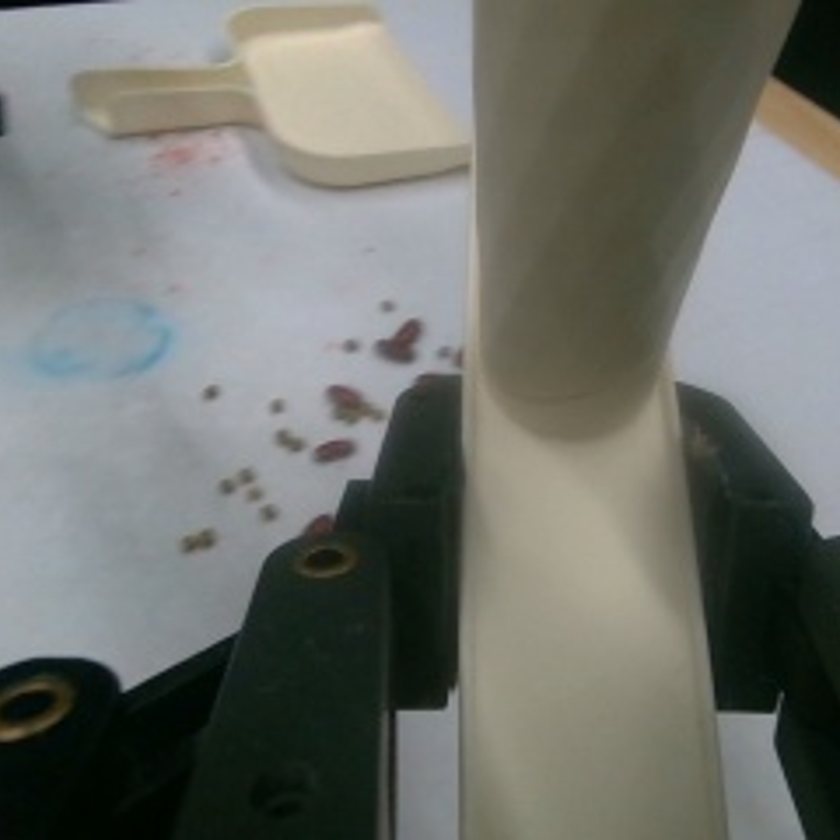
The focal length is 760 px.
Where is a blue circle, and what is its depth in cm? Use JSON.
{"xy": [103, 341], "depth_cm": 28.5}
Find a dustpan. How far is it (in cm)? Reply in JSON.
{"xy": [320, 82], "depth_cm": 42.6}
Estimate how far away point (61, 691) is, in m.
0.061
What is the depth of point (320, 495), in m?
0.251
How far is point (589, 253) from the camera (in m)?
0.078
